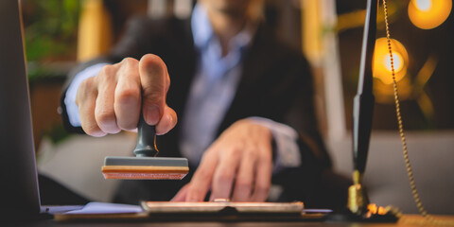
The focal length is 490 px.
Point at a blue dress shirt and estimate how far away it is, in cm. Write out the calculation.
Location: (208, 95)
Edges: (83, 70), (297, 134)
Size in the image = √((297 − 83)² + (134 − 70)²) = 223 px
True size ≈ 47.2 cm
Depth = focal length × true size ÷ size in the image = 490 × 47.2 ÷ 223 = 103.7 cm
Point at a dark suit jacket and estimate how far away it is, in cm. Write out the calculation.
Location: (253, 97)
Edges: (119, 43), (343, 188)
Size in the image = √((343 − 119)² + (188 − 43)²) = 267 px
True size ≈ 55.2 cm
Depth = focal length × true size ÷ size in the image = 490 × 55.2 ÷ 267 = 101.3 cm
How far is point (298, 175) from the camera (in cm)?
68.4
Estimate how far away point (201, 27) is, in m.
1.072
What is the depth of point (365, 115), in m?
0.488
